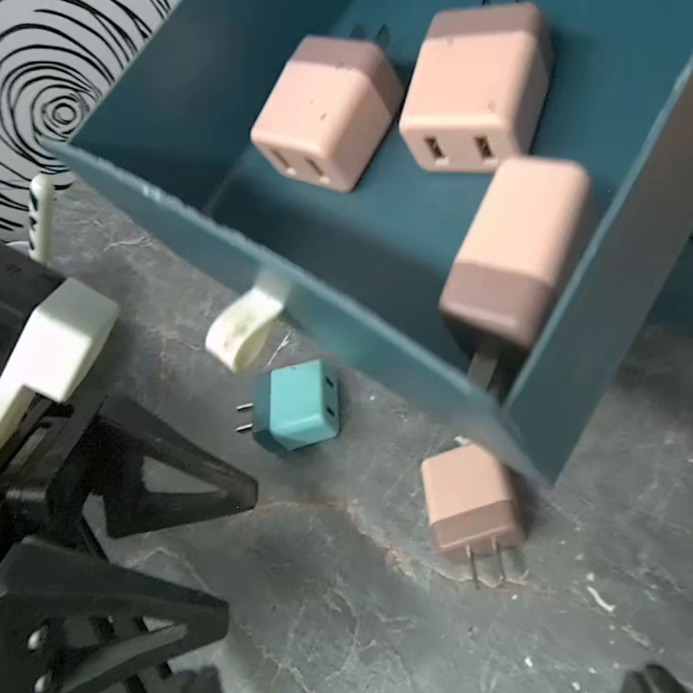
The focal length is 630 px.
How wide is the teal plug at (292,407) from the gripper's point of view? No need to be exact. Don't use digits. Five centimetres.
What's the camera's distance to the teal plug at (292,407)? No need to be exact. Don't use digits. Thirty-five centimetres.
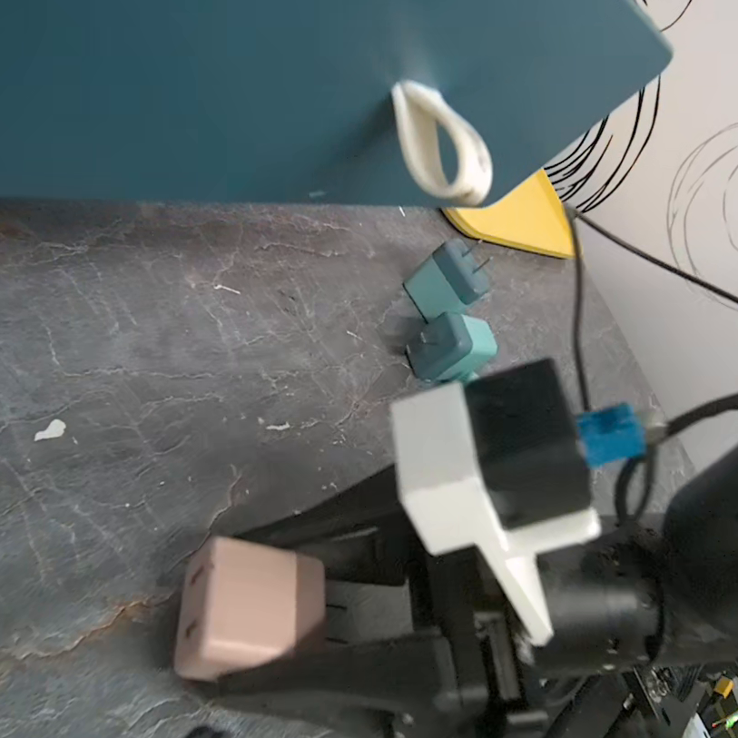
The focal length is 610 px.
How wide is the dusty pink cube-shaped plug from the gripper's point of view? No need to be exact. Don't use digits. Five centimetres.
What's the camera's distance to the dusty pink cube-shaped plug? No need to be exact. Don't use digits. Twenty-one centimetres.
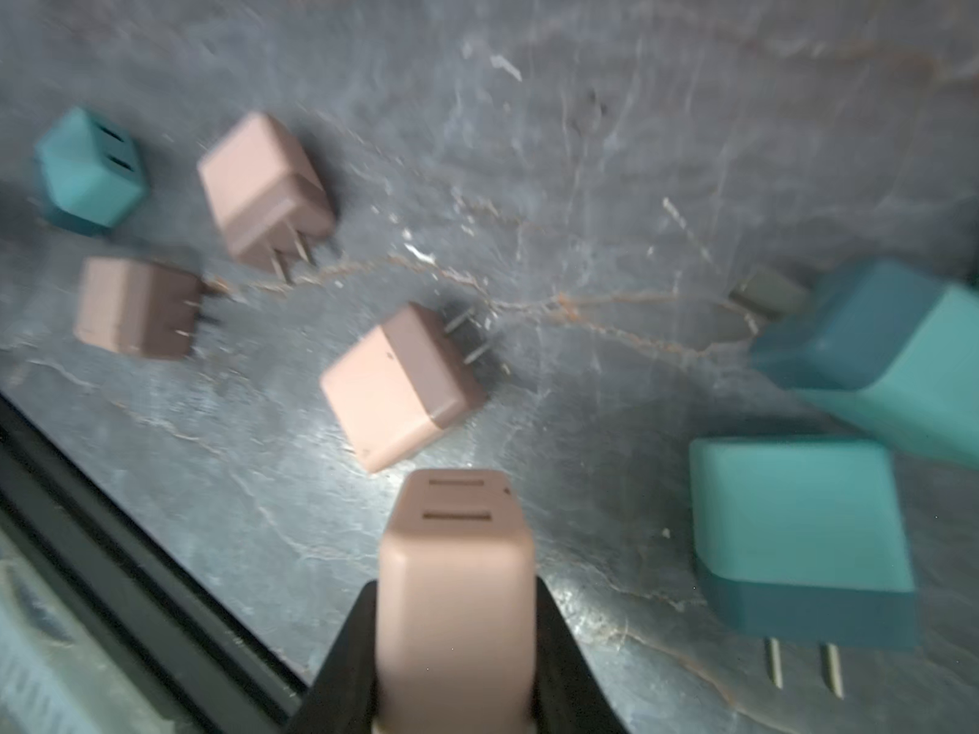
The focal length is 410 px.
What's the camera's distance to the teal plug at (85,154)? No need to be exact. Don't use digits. Twenty centimetres.
